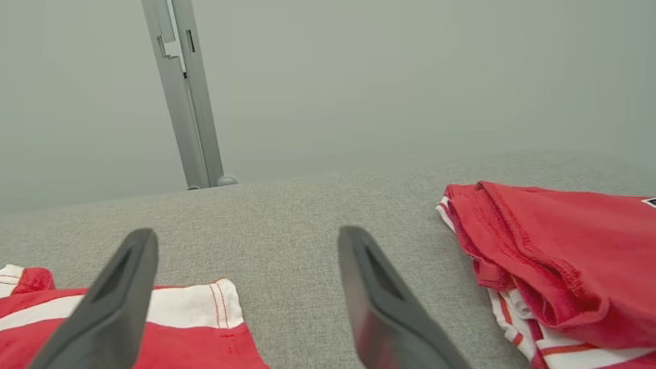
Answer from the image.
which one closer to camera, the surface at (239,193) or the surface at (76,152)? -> the surface at (239,193)
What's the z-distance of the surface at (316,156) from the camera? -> 81.5 centimeters
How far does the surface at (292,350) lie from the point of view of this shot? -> 26.5 centimeters
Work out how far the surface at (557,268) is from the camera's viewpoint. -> 26.8 centimeters
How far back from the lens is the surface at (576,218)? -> 32.1 centimeters
